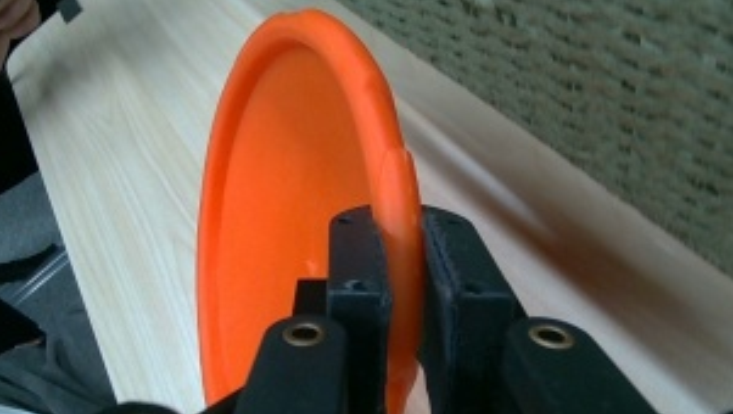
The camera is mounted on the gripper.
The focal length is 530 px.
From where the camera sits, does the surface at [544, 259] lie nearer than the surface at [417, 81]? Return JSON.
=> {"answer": true}
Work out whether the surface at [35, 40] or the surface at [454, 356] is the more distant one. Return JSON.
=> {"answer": "surface at [35, 40]"}
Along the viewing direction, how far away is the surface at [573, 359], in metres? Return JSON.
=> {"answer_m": 0.064}
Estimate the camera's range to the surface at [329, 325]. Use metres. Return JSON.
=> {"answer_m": 0.072}
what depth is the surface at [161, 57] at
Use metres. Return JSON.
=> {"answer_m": 0.409}
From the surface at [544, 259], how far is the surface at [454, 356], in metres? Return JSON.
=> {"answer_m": 0.161}
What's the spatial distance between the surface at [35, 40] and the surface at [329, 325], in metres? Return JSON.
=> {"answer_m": 0.578}
